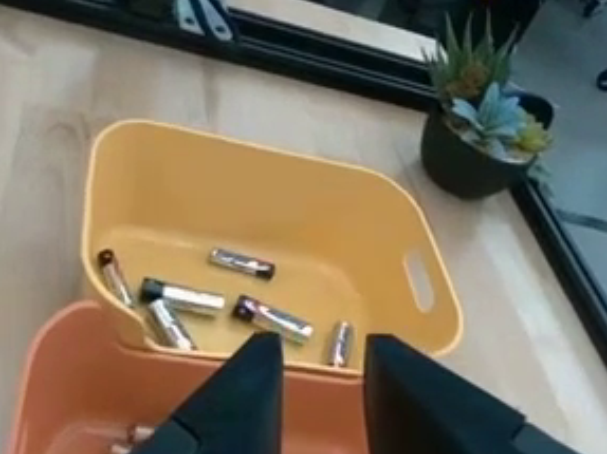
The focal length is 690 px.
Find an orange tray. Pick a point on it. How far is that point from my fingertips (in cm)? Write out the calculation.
Where the fingertips would meet: pixel (325, 354), depth ≈ 10.9 cm
Orange tray: pixel (193, 191), depth ≈ 42.0 cm
Ahead = object depth − fingertip depth = 42.0 − 10.9 = 31.1 cm
Right of the fingertips ≈ -5.1 cm
Down from the fingertips ≈ -4.7 cm
Distance = √(ahead² + right² + down²) = √(31.1² + (-5.1)² + (-4.7)²) = 31.9 cm
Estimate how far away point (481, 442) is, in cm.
6.9
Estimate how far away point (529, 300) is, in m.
0.531
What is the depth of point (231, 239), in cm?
44.7
